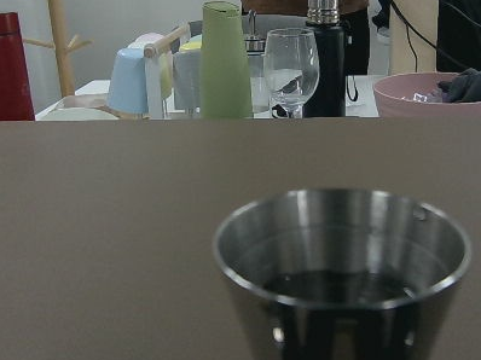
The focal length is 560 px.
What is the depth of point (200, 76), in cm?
74.3
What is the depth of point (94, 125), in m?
0.674
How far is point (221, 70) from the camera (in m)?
0.719
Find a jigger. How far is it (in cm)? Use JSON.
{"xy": [342, 278], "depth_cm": 21.2}
